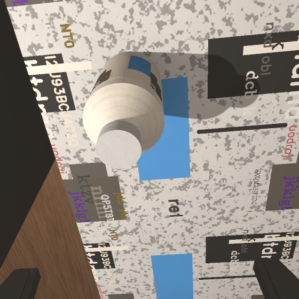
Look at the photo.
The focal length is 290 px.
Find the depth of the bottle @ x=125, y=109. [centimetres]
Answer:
19.9 centimetres
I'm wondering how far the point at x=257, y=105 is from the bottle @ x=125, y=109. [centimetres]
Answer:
17.6 centimetres
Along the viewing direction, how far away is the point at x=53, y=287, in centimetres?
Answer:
186.6 centimetres
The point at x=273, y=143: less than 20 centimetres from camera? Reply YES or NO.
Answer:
NO
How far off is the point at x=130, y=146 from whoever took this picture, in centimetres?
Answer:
18.8 centimetres
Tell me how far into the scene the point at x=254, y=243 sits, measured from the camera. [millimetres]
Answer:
430 millimetres
